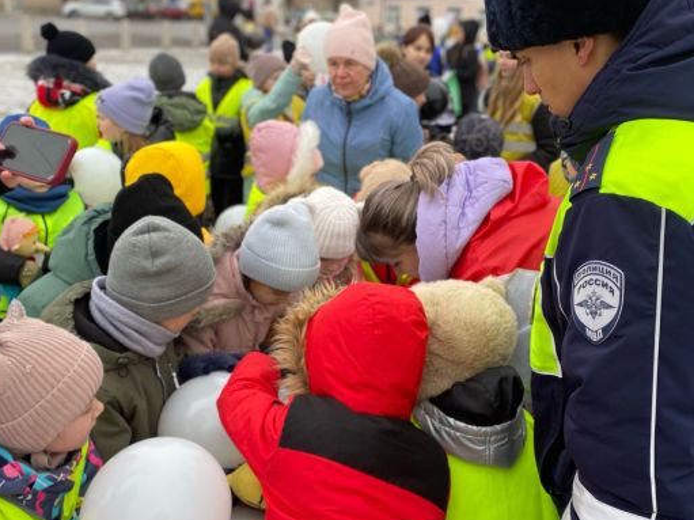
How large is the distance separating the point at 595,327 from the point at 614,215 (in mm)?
186

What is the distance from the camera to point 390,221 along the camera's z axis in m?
2.33

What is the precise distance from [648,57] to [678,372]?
20.5 inches

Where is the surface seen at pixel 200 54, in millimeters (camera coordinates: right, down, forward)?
(-5133, -7213, 24739)

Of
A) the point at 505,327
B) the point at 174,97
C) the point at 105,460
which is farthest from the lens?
the point at 174,97

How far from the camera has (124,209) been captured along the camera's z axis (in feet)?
8.44

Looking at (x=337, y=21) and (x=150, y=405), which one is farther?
(x=337, y=21)

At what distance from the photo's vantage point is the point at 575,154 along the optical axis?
4.45 feet

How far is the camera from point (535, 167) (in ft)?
7.82

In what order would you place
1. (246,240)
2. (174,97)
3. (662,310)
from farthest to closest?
(174,97) > (246,240) > (662,310)

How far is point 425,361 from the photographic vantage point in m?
1.63

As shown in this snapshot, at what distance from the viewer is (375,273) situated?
2.91 m

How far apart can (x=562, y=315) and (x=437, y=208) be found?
1019 mm

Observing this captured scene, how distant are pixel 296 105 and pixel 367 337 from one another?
3.96 m

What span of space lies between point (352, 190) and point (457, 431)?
270 centimetres

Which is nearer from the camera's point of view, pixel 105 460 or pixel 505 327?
pixel 505 327

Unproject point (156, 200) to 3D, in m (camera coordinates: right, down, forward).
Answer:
(-0.69, -0.22, 2.59)

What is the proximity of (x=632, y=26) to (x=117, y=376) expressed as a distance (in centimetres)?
164

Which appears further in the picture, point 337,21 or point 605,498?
point 337,21

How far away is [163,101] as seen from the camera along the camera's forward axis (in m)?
5.17

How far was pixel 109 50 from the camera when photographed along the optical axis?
22.8 metres

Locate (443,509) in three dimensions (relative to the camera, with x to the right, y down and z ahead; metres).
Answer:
(0.22, 0.56, 1.54)

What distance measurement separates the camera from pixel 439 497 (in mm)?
1525
